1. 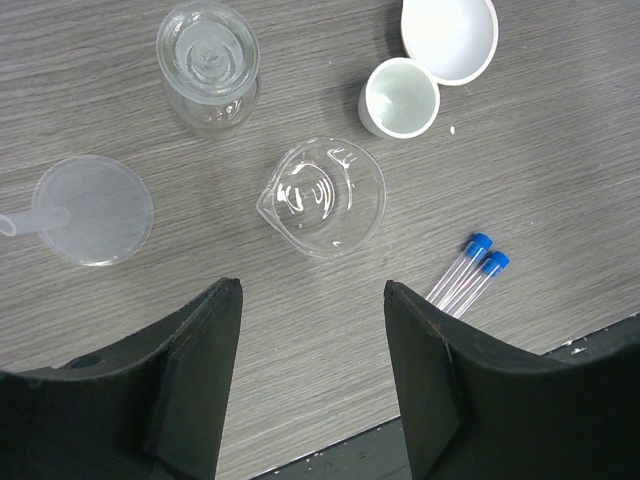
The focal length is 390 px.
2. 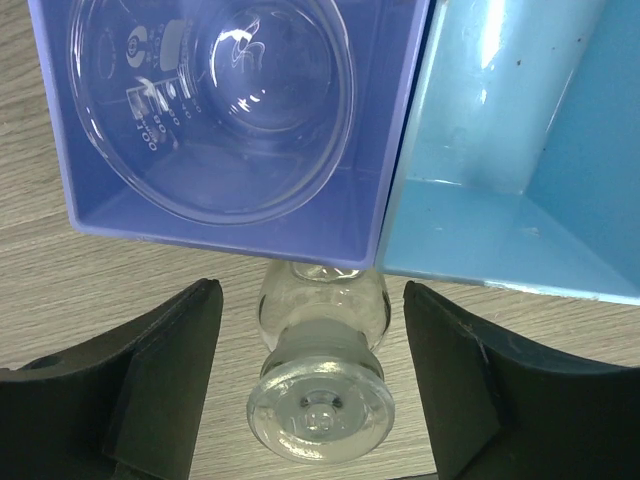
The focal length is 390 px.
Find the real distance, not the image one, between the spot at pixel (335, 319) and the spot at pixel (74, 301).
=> 155 millimetres
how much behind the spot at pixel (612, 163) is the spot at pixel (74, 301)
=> 78 millimetres
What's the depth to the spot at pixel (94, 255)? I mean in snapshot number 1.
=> 226 millimetres
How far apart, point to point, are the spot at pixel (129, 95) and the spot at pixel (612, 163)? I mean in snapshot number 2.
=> 135 millimetres
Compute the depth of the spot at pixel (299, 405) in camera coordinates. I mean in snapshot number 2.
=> 96 millimetres
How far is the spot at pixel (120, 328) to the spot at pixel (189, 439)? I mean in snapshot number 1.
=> 170 millimetres
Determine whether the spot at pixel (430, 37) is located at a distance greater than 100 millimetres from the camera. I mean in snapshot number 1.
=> yes
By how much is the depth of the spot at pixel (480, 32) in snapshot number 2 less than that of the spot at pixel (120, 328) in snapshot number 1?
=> 101 millimetres
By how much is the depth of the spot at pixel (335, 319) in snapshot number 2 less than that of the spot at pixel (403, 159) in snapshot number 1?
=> 159 millimetres
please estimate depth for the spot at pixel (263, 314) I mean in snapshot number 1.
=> 255 millimetres
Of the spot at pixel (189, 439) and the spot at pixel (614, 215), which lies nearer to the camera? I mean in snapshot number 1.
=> the spot at pixel (189, 439)
